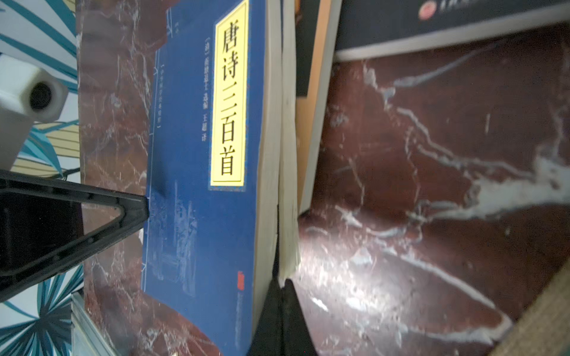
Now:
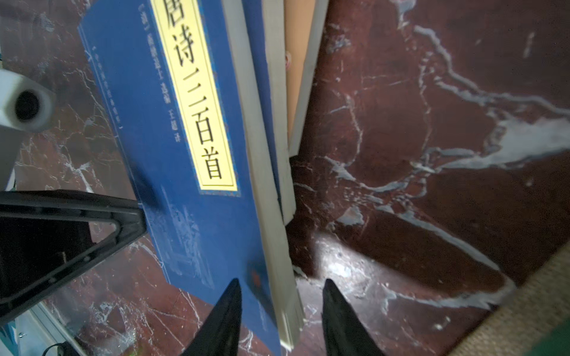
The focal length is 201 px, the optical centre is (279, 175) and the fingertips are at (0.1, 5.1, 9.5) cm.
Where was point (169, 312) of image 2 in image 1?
[206, 339]
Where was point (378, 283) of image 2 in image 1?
[390, 316]
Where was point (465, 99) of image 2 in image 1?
[444, 163]
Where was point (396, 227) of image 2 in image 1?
[401, 267]
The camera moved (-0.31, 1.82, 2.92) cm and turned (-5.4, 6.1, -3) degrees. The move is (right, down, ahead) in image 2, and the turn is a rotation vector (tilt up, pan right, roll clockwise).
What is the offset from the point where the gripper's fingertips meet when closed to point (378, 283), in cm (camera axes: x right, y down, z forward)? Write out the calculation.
Match in image 1: (390, 316)
Lens distortion: small
With the camera's turn undone = (390, 316) rotated by (5.4, -6.1, 3) degrees = (352, 288)
Shift in x = 352 - 378 = -26 px
Pixels from centre = 352 - 279 = 73 px
Depth = (focal length * move right - pixels from centre * move ahead) / shift = (201 * (-0.31) - 73 * 2.92) / (-26) = (-62.31 - 213.16) / (-26) = -275.47 / (-26) = 10.6 cm
Right of the camera ≈ 5.2 cm
Down from the camera ≈ 5.3 cm
Offset = (right, down, depth) - fingertips = (5.2, 5.3, 10.6) - (0.1, 5.1, 9.5) = (5.1, 0.2, 1.1) cm
Between the fingers? no
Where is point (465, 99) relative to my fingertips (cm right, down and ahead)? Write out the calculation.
Match in image 1: (444, 163)
Lens distortion: small
With the camera's turn undone = (444, 163) rotated by (5.4, -6.1, 3) degrees = (413, 153)
Shift in y = 153 - 99 = 54 px
Pixels from centre = 153 - 175 = -22 px
Depth = (focal length * move down - pixels from centre * move ahead) / shift = (201 * 1.82 - (-22) * 2.92) / 54 = (365.82 - (-64.24)) / 54 = 430.06 / 54 = 8.0 cm
Right of the camera ≈ 7.4 cm
Down from the camera ≈ -2.8 cm
Offset = (right, down, depth) - fingertips = (7.4, -2.8, 8.0) - (0.1, 5.1, 9.5) = (7.3, -7.9, -1.5) cm
Between the fingers? no
